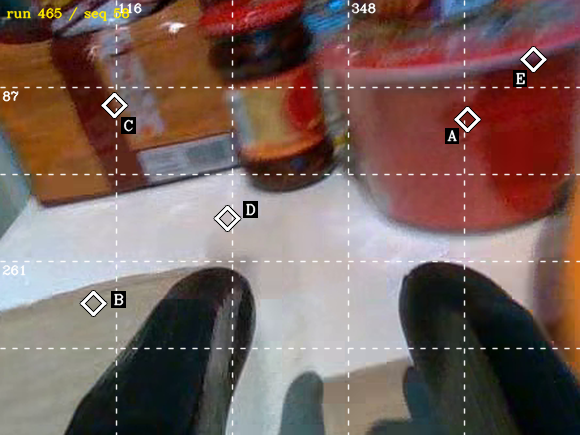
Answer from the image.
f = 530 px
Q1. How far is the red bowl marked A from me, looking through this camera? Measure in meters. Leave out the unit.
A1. 0.224

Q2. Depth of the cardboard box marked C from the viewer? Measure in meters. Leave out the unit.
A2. 0.361

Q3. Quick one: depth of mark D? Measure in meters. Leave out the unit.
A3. 0.337

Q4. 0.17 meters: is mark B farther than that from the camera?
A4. Yes.

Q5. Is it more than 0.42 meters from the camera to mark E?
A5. No.

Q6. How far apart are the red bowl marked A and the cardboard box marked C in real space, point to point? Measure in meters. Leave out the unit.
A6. 0.241

